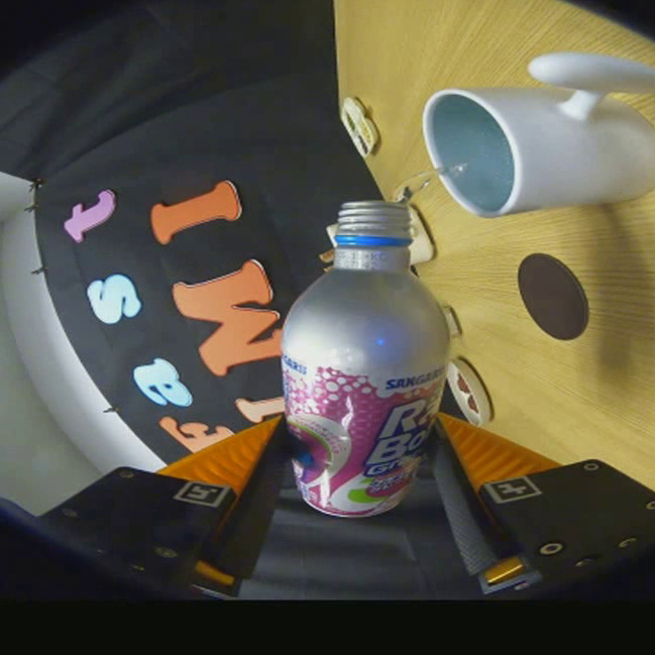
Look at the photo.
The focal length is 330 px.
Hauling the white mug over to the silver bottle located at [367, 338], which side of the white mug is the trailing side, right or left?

Right.

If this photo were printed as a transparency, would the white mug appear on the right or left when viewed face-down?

Left.

